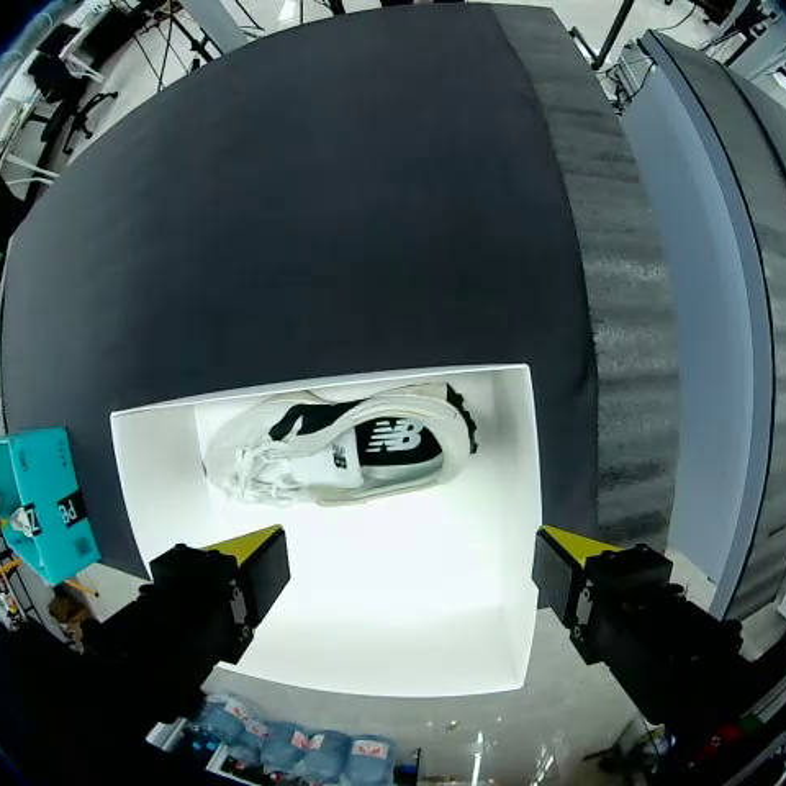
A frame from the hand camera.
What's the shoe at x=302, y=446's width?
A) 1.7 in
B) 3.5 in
B)
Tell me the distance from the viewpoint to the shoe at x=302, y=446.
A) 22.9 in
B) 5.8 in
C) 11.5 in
C)
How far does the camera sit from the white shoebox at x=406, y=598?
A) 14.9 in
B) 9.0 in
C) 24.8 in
A)
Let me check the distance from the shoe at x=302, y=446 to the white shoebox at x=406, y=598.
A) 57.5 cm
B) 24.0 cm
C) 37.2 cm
B)
